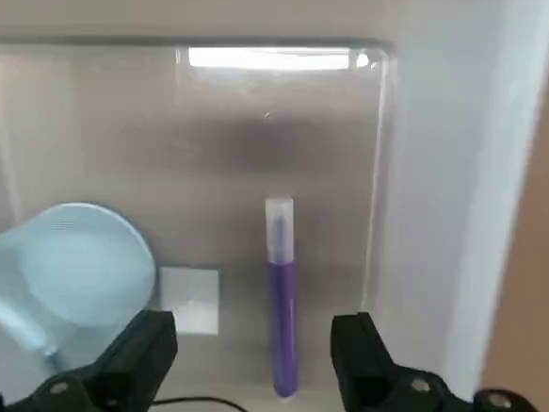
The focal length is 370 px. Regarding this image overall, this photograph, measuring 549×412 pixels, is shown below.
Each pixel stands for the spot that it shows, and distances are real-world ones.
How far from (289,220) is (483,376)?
0.173 metres

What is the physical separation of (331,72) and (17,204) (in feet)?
0.646

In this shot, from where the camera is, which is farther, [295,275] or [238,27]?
[295,275]

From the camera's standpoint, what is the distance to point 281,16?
7.26 inches

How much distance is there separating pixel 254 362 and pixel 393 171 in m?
0.153

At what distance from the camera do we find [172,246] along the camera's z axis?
22.1 centimetres

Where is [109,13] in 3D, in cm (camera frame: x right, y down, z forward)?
(-8.5, -9.9, 18.6)

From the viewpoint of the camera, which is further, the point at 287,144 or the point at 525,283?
the point at 525,283

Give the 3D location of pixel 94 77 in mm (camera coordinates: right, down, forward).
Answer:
(-97, -69, 195)

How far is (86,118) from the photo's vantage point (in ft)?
0.661

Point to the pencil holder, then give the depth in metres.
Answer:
(70,277), 0.229 metres

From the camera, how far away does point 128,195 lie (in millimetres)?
213

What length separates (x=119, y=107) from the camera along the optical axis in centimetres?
19.9

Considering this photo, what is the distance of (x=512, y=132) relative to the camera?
19.7cm

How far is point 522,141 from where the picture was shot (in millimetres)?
199

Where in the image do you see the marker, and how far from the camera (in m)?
[282, 294], 0.225 m

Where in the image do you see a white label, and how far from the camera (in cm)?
(188,301), 23.1 cm

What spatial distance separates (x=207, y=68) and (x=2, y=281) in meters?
0.173

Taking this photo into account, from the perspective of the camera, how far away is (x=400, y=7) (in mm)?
182
